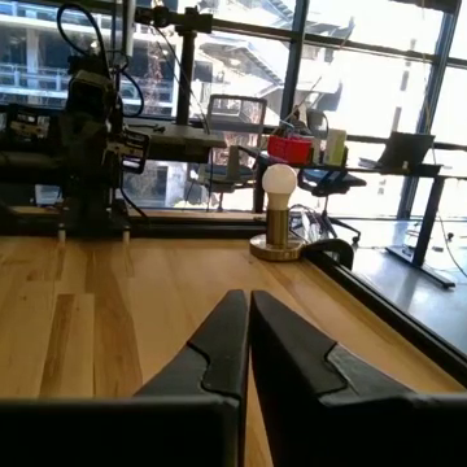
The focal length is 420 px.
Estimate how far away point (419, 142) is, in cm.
276.7
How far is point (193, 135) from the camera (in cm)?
112.1
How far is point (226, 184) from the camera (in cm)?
301.4
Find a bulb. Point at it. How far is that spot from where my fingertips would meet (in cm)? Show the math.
Where the fingertips would meet: pixel (253, 307), depth ≈ 10.9 cm
Bulb: pixel (280, 177), depth ≈ 70.9 cm
Ahead = object depth - fingertip depth = 70.9 - 10.9 = 60.0 cm
Right of the fingertips ≈ 10.5 cm
Down from the fingertips ≈ -11.7 cm
Total distance = √(ahead² + right² + down²) = √(60.0² + 10.5² + (-11.7)²) = 62.0 cm
